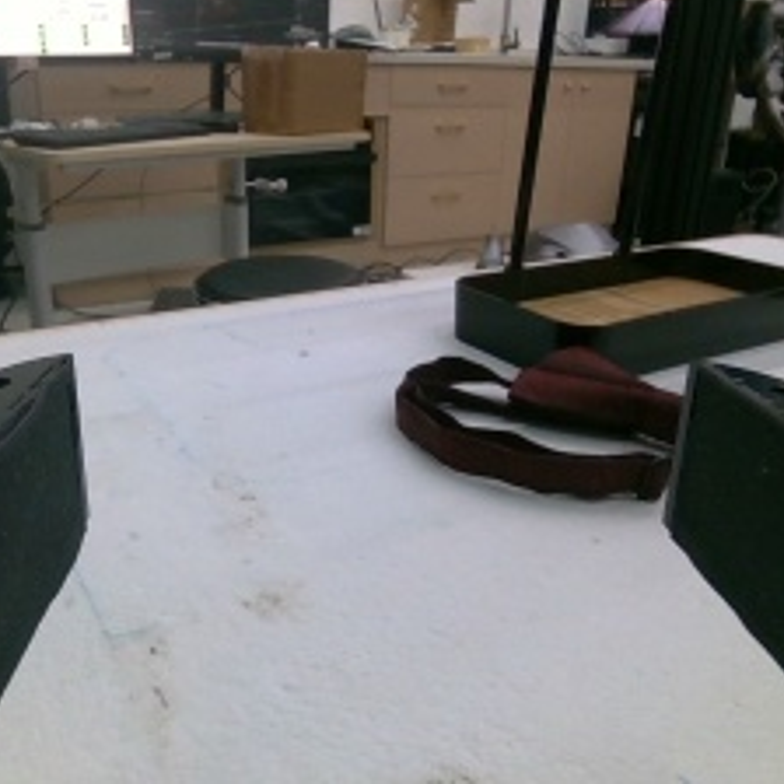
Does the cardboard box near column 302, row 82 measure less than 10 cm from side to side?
No
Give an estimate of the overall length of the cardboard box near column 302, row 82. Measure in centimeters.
Roughly 26.6 cm at its longest.
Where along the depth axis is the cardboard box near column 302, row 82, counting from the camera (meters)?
It's 1.620 m away.
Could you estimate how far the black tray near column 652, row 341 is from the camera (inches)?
Somewhere near 14.1 in.
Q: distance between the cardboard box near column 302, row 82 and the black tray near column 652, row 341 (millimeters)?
My estimate is 1403 mm.
